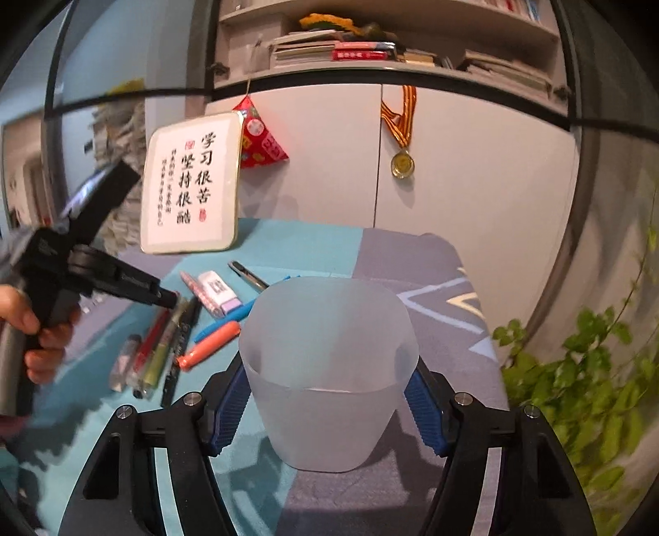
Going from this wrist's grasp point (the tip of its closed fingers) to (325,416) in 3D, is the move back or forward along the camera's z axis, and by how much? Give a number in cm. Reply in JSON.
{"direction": "back", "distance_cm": 5.4}

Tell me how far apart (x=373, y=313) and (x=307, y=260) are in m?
0.23

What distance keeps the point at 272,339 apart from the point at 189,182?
0.36m

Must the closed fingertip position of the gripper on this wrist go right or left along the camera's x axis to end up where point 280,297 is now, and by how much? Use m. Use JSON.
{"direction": "left", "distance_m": 0.023}

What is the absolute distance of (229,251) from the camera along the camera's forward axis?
36.8 centimetres

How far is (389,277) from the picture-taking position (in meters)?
0.31

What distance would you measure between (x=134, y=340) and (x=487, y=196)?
690mm

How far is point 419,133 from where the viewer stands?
474mm

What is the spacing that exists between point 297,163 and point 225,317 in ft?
1.63

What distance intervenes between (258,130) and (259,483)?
624 mm

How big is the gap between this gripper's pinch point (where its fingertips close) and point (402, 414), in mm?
80

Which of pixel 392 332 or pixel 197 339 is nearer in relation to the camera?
pixel 392 332

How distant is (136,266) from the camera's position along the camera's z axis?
0.33 metres

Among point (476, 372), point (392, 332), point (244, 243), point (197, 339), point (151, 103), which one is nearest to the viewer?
point (392, 332)

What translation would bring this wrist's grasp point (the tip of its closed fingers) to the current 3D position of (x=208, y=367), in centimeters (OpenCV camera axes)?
(-10.0, 3.5, 5.7)

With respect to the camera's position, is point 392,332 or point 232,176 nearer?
point 392,332

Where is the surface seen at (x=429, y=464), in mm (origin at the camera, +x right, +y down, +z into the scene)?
(64, 114, 120)

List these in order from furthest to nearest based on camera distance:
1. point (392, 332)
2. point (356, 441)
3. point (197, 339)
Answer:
point (197, 339) > point (392, 332) > point (356, 441)

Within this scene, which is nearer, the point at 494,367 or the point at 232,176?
the point at 494,367

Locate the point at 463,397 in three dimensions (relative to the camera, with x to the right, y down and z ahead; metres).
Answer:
(0.047, 0.040, 0.073)

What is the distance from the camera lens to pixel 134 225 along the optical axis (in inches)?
38.56

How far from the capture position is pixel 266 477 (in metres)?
0.12

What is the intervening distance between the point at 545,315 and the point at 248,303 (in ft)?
2.75

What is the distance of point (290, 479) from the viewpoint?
115mm

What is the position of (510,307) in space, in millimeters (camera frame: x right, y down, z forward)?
(534, 74, 602)

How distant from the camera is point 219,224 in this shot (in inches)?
14.10

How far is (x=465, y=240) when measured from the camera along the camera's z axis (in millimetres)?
564
